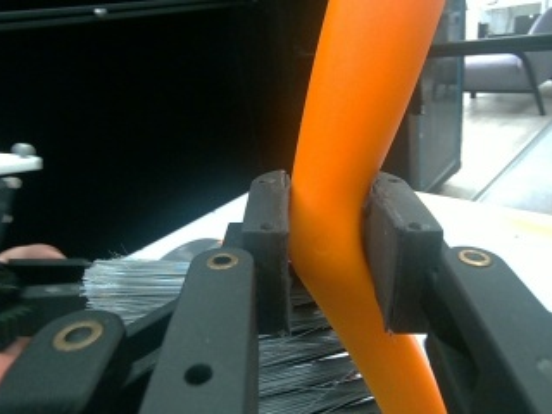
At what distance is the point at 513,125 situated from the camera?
2.746 m

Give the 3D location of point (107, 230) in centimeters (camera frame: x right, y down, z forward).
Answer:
(-48.9, 6.8, 112.3)

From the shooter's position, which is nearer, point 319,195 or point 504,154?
point 319,195

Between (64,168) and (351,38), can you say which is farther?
(64,168)

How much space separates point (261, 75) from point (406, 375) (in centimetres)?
144.7

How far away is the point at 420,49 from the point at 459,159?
7.429 ft

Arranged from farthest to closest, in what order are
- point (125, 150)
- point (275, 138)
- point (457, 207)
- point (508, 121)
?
point (508, 121) > point (275, 138) > point (125, 150) > point (457, 207)

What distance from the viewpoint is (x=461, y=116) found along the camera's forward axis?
2.007 m

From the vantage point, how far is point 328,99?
81mm

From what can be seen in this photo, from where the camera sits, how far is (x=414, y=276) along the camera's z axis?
0.077 metres

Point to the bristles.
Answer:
[138,285]

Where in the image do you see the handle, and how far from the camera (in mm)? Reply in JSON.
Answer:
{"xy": [356, 173], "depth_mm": 87}

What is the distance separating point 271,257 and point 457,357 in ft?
0.128

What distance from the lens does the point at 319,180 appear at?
0.089 metres

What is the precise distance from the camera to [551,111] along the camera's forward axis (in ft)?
9.538

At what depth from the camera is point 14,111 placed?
915 millimetres

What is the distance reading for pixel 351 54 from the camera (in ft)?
0.251

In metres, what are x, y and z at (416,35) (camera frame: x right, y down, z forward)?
(0.029, -0.036, 0.076)

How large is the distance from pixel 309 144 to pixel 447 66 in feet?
6.398
